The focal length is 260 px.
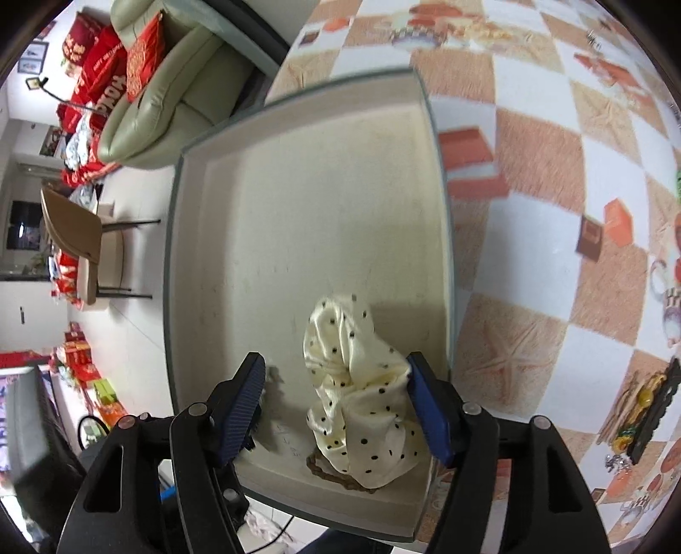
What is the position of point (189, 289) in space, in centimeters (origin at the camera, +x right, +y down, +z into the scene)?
(-12.9, -0.1, 20.9)

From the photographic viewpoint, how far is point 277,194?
0.18 m

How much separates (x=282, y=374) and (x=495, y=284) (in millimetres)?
147

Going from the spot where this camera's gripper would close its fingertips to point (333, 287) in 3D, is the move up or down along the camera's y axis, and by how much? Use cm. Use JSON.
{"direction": "up", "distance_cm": 3.8}

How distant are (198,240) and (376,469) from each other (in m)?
0.23

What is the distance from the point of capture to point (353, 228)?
0.510 ft

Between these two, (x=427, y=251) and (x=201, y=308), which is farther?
(x=201, y=308)

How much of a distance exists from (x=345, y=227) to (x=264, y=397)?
0.13m

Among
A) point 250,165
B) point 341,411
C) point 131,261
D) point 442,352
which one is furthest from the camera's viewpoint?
point 131,261

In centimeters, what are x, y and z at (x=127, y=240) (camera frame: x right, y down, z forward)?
(-153.9, -37.7, 148.4)

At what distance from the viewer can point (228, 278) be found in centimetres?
19.7

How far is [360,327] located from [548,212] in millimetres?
129

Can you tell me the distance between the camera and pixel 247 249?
18.9cm

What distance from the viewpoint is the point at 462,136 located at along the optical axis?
0.13 metres

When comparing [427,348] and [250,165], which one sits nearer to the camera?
[427,348]

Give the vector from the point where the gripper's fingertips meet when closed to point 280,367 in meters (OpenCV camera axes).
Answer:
(-0.038, 0.016, 0.045)

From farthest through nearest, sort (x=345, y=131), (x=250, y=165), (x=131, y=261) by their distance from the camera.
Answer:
(x=131, y=261), (x=250, y=165), (x=345, y=131)

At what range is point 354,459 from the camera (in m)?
0.11

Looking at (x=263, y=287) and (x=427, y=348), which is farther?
(x=263, y=287)

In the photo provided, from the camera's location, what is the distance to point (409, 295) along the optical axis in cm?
14.2

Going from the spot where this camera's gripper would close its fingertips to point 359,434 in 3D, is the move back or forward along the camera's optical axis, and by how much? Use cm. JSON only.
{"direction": "back", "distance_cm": 2.5}

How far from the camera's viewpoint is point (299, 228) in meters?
0.17

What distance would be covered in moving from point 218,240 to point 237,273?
3.8 centimetres

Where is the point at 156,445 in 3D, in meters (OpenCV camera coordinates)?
(-0.059, 0.051, 0.061)

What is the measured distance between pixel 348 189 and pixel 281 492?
0.23 metres

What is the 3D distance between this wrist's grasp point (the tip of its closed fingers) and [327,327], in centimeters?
2.0

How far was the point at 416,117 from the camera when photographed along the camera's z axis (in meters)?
0.14
